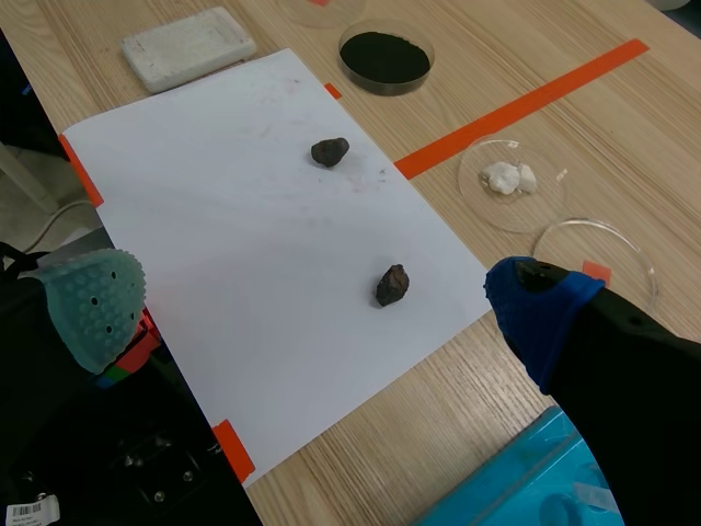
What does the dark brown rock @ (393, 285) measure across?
1.8 centimeters
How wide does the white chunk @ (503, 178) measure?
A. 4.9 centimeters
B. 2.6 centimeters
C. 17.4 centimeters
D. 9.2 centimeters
B
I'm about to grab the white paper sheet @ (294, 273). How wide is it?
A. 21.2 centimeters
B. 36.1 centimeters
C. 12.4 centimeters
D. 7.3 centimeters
A
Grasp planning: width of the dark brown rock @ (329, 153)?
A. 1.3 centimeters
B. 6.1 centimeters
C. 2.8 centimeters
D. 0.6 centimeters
C
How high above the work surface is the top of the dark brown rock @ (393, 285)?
2.1 centimeters
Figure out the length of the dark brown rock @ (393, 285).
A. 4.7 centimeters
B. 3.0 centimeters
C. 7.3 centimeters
B
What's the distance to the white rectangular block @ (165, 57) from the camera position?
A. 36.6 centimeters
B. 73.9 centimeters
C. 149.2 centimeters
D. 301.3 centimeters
A
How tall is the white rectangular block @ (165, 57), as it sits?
1.5 centimeters
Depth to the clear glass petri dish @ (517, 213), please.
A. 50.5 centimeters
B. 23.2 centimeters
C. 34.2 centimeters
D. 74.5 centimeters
C
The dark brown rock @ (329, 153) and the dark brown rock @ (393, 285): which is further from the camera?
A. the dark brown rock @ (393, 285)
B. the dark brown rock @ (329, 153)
B
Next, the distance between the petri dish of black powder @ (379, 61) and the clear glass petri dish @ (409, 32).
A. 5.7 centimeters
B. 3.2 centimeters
A
